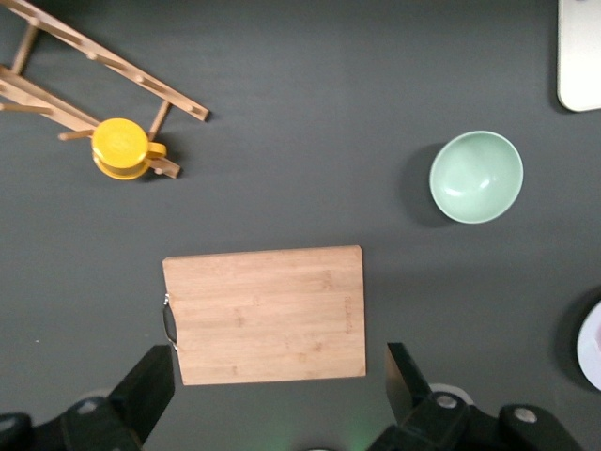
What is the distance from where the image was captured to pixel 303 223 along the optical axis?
599 mm

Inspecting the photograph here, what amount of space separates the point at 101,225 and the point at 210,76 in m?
0.304

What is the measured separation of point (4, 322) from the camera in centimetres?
64.4

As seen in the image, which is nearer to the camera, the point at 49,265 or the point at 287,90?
the point at 287,90

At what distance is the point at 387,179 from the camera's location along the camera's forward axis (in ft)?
1.913

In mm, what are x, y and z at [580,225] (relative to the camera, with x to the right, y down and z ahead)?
(457, -7, 594)

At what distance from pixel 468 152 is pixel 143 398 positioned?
0.566 m

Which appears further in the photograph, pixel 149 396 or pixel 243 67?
pixel 243 67

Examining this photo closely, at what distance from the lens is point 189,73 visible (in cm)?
55.2

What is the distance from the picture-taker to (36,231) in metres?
0.608

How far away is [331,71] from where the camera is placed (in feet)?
1.805

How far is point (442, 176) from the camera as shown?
0.576 meters

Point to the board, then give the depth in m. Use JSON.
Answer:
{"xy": [268, 315], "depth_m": 0.623}

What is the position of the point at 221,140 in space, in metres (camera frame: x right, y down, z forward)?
(-0.130, -0.140, 0.573)

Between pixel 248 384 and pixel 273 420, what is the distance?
0.287ft

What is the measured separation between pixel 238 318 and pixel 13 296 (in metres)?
0.399

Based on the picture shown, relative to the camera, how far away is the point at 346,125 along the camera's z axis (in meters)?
0.566
